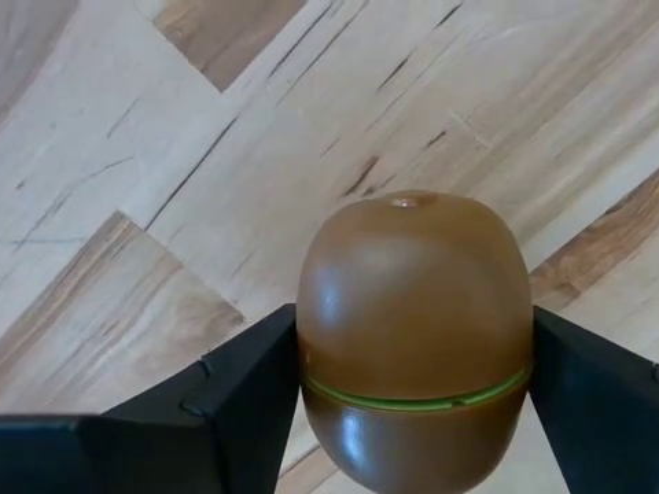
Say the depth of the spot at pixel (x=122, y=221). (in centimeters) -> Its depth is about 11.6 centimeters.
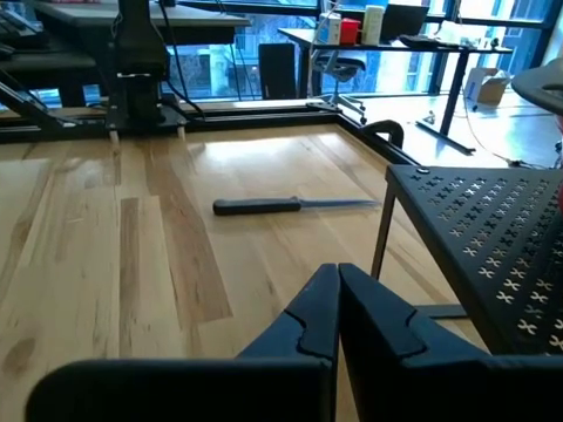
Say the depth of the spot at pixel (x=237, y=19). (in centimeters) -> Its depth is about 106.2 centimeters.
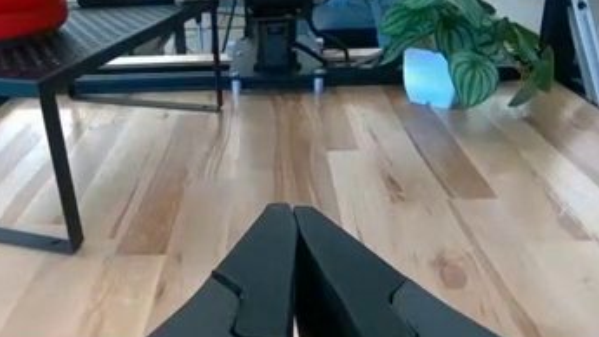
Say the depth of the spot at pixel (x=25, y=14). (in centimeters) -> Its depth is about 42.1 centimeters.
